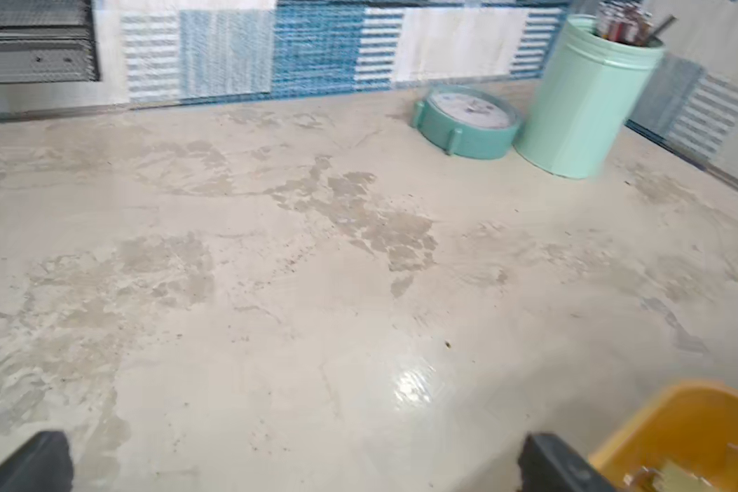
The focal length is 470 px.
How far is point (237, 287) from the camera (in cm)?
37.8
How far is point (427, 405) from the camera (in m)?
0.319
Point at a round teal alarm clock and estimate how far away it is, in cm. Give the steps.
Position in the image: (463, 120)
Endpoints: (418, 101), (512, 144)
Span in the image = sqrt((512 - 418)**2 + (144 - 101)**2) = 103 px
Actual span ~ 12.2 cm
Distance from the camera = focal length * actual span / span in the image = 470 * 12.2 / 103 = 55.7 cm
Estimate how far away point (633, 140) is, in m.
0.681
